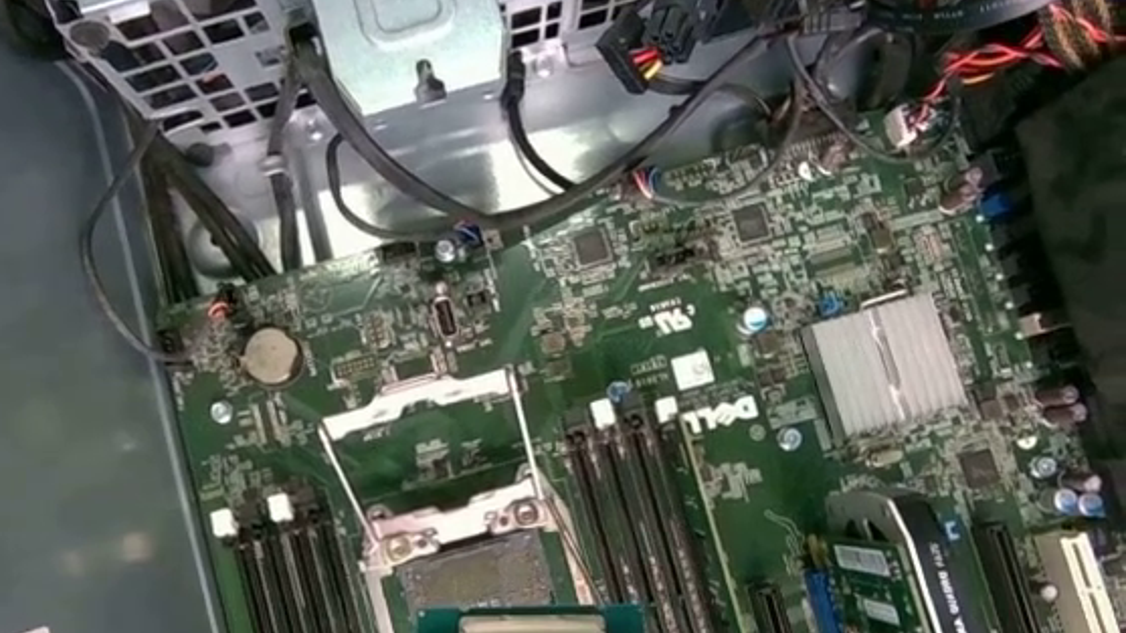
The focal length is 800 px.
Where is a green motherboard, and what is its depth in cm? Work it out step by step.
Position in the image: (629, 391)
Endpoints: (223, 597), (1072, 491)
Size in pixels = sqrt((1072 - 223)**2 + (597 - 491)**2) = 856 px
Physical size ~ 29.8 cm
Distance = focal length * physical size / size in pixels = 800 * 29.8 / 856 = 27.9 cm
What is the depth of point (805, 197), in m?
0.291
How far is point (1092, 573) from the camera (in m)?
0.263
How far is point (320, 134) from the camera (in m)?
0.314
